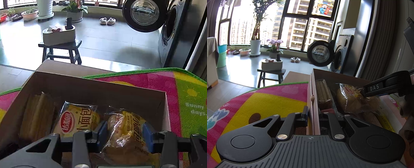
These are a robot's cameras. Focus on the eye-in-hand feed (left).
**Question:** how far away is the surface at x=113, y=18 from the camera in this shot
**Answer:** 2079 millimetres

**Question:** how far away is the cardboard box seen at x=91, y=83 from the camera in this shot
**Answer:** 198 millimetres

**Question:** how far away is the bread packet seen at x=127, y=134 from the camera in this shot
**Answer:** 140 millimetres

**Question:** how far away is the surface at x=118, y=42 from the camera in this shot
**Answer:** 1652 millimetres

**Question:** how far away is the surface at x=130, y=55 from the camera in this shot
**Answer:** 1459 millimetres

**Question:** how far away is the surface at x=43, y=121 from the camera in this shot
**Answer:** 177 millimetres

